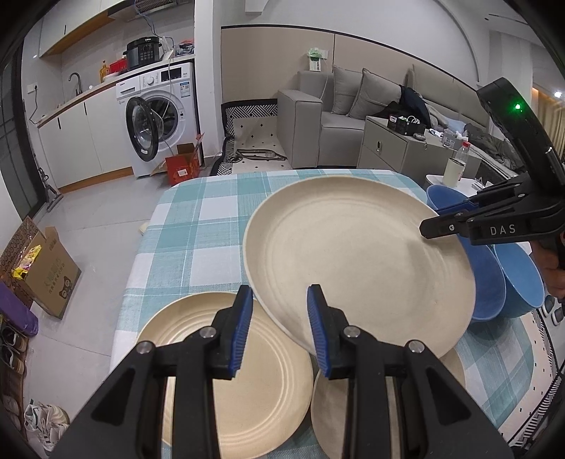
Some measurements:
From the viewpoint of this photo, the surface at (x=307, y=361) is 0.190 m away.
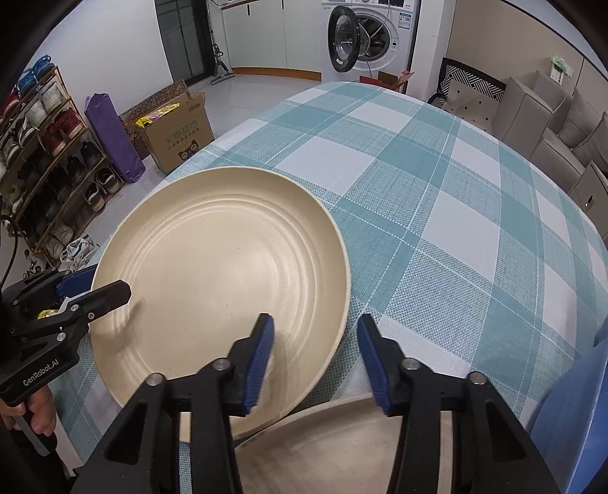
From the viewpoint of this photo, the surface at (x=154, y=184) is 0.880 m away.
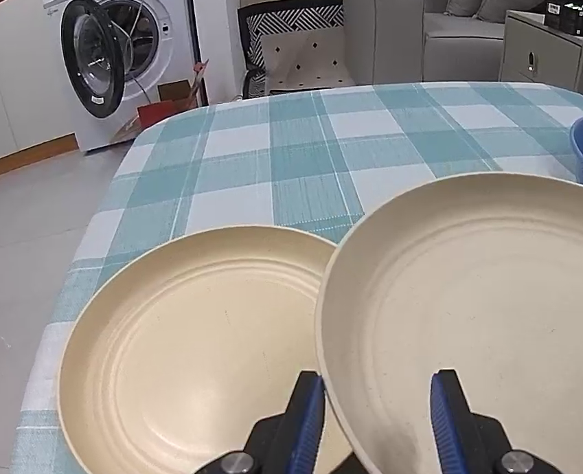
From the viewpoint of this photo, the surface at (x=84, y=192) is 1.462 m away.
